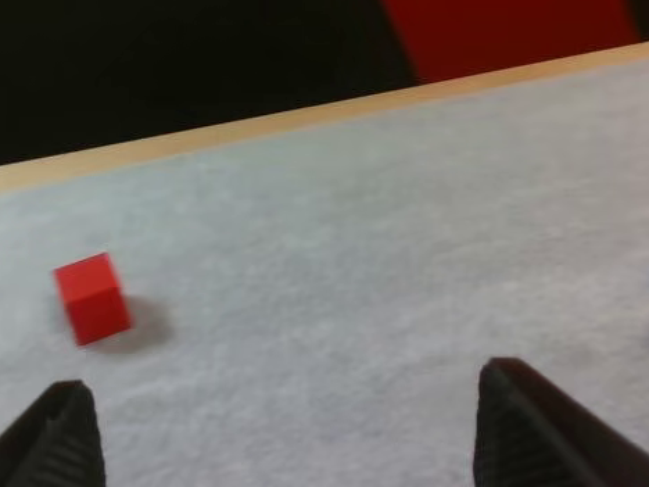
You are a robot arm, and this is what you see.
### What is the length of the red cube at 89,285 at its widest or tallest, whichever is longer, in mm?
49 millimeters

